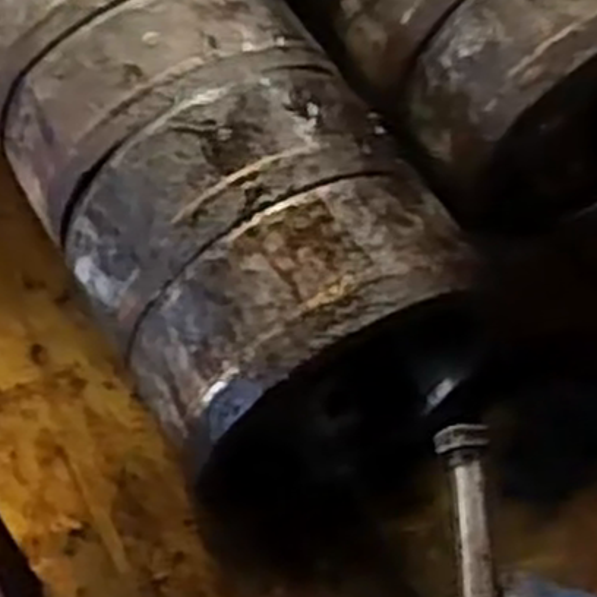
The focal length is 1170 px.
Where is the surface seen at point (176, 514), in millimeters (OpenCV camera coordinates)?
(-85, 151, 827)

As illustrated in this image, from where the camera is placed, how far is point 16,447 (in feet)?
2.828

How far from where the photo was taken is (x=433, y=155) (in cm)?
77.6

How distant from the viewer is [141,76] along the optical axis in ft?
2.351

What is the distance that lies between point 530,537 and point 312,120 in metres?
0.347

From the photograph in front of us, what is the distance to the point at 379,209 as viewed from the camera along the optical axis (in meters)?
0.667

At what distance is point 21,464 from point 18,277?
0.506 feet

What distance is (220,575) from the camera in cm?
80.8

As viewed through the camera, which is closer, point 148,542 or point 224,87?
point 224,87

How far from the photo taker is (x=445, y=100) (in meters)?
0.752

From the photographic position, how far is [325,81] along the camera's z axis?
2.392ft

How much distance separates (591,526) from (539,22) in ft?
1.123

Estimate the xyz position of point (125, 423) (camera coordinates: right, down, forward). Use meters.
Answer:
(-0.126, 0.091, 0.860)

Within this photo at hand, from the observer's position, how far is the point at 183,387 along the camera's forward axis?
0.663 m

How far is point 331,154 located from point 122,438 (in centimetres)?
29.2

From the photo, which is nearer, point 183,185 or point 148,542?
point 183,185

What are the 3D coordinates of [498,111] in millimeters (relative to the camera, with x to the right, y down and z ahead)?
(125, -117, 721)

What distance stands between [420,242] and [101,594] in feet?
1.132

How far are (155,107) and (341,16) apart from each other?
181 millimetres

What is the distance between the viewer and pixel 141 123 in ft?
2.308
